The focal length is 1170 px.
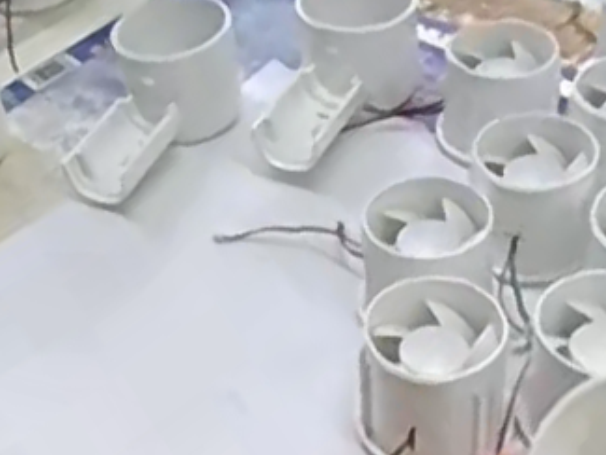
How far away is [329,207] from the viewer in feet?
1.83

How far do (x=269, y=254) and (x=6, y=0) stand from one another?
27.2cm

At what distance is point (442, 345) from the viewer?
0.42 metres

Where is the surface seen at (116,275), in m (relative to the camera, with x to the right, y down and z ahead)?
(-0.085, 0.022, 0.530)

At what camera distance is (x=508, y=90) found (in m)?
0.54

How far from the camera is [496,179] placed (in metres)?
0.48

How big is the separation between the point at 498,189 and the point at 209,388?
0.488 feet

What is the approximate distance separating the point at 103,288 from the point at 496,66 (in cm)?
21.0

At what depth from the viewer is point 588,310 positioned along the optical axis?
0.42 meters

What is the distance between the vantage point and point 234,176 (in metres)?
0.56

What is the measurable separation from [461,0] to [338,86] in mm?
136

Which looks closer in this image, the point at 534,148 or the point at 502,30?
the point at 534,148

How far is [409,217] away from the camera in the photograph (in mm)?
474

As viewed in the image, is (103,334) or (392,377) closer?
(392,377)

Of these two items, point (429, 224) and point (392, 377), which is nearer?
point (392, 377)

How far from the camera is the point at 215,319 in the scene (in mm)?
515

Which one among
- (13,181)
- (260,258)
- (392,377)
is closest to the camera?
(392,377)

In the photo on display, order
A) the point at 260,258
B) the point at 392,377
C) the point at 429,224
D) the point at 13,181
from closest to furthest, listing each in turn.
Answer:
the point at 392,377 → the point at 429,224 → the point at 260,258 → the point at 13,181

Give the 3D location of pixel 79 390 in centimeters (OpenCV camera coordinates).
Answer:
(-9.6, 7.0, 50.2)

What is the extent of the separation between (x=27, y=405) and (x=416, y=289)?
0.589 feet

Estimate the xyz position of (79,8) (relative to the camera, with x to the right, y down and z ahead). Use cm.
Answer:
(-13.5, -13.2, 70.1)

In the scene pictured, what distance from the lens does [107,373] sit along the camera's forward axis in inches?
19.94

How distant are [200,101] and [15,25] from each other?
0.17 meters
